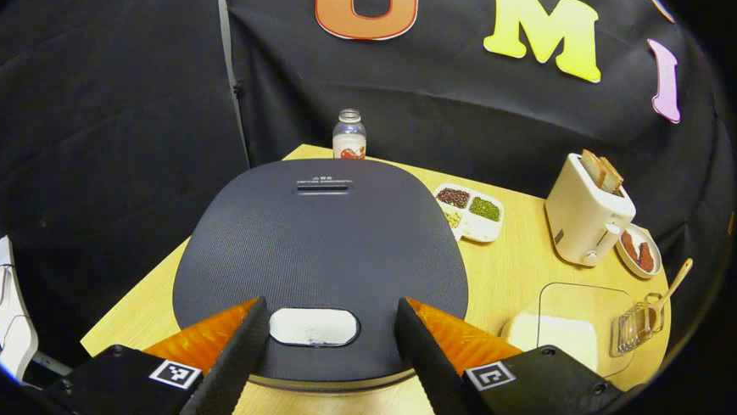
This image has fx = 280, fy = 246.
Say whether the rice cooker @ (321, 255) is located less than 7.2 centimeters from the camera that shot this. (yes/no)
No.
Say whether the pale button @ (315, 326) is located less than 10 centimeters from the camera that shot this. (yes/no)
No.
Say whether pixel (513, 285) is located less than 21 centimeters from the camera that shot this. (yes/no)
No.
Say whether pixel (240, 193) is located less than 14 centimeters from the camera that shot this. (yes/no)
No.
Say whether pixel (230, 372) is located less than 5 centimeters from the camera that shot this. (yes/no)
No.
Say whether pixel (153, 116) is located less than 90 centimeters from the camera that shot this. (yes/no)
Yes.
